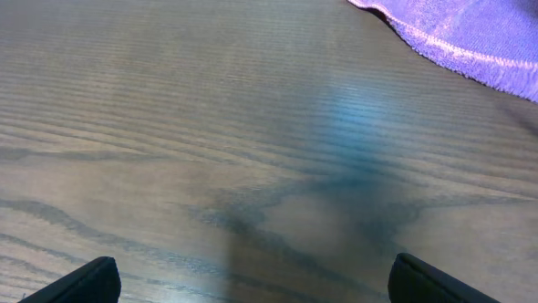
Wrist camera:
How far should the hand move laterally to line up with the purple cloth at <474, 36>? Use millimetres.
188 to the right
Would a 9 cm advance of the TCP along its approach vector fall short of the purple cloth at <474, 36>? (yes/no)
Yes
